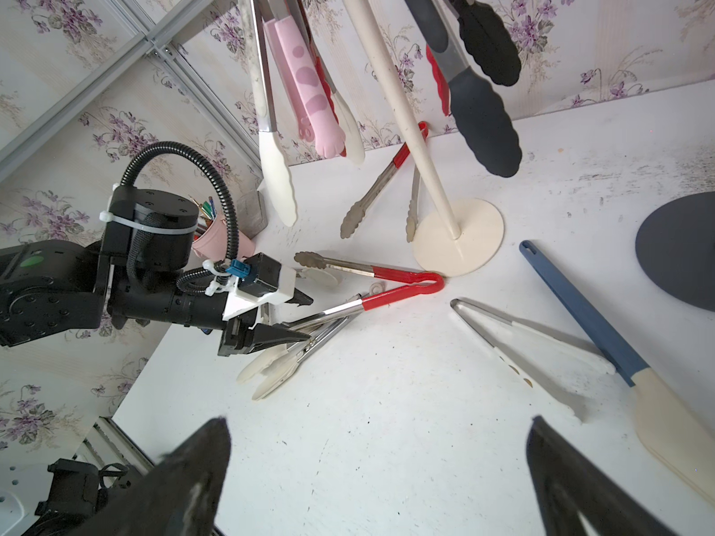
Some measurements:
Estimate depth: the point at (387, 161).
660mm
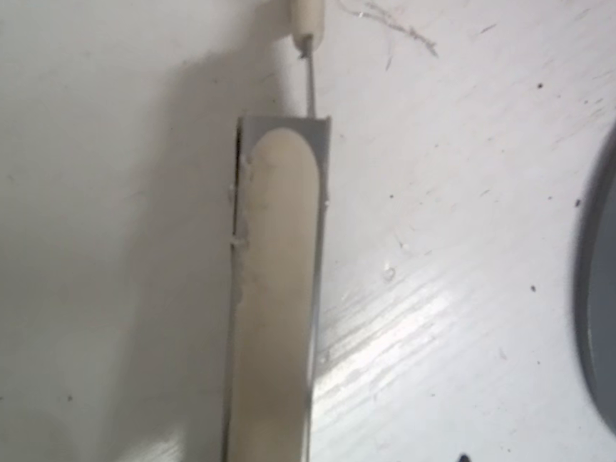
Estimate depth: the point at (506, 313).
140mm
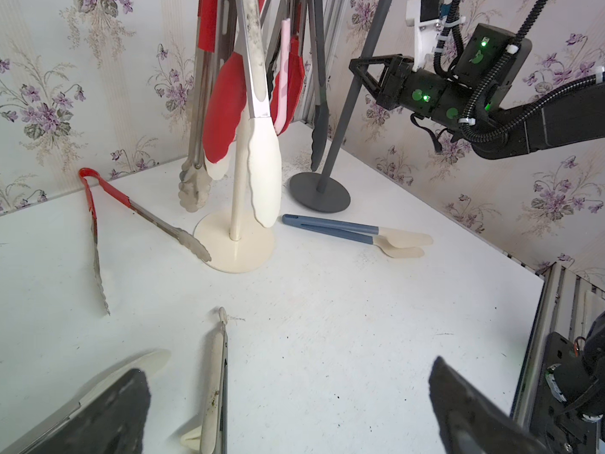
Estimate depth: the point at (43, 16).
370mm
